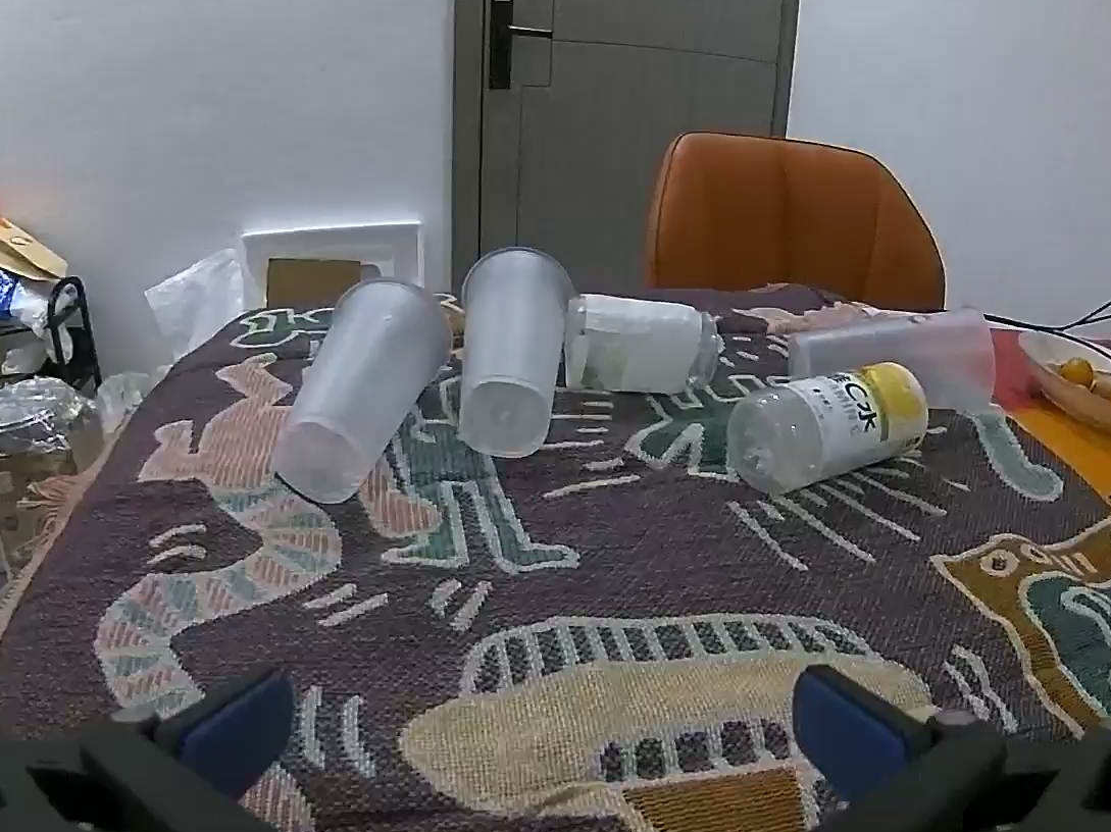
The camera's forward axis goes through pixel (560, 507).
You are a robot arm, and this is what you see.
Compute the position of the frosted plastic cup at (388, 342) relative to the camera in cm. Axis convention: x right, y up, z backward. -9.3, 8.7, -43.6
